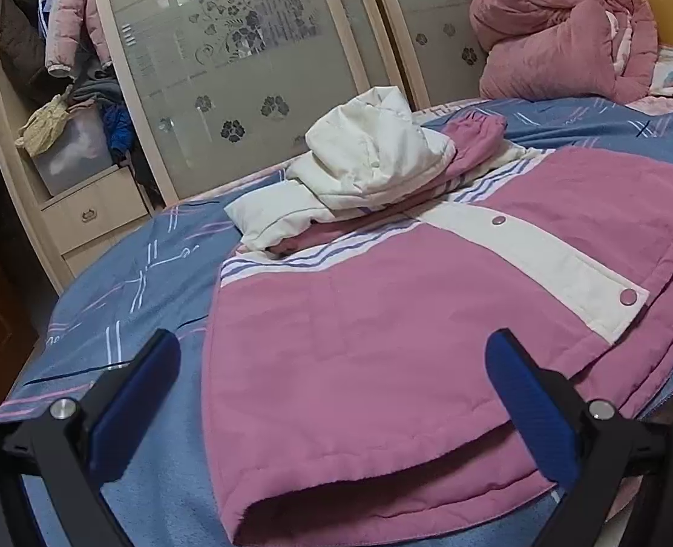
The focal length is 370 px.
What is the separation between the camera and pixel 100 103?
3.382 ft

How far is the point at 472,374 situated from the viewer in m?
0.211

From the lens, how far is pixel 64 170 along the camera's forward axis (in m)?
1.087

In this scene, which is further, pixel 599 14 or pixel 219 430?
pixel 599 14

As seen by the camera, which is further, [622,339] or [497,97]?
[497,97]

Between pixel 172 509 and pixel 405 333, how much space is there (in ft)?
0.640

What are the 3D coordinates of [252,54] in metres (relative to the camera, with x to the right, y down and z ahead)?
(-0.285, -0.727, 1.070)

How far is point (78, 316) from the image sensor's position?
56.3 centimetres

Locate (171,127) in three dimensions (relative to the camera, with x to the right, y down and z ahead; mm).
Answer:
(-556, -474, 1092)

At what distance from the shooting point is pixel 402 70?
1253 millimetres

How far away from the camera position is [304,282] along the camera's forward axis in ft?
1.194

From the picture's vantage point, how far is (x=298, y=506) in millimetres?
174

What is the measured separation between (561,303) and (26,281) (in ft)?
8.622

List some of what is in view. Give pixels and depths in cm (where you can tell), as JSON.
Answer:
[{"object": "blue striped bed cover", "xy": [132, 276], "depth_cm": 60.7}, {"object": "rolled pink quilt", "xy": [561, 28], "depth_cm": 75.5}, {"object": "frosted-glass wardrobe doors", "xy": [223, 22]}]

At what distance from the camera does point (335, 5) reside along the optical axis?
3.492 ft

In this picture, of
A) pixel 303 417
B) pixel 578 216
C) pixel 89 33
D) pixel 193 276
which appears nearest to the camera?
pixel 303 417

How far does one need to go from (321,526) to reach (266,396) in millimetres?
94

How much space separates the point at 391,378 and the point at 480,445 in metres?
0.070
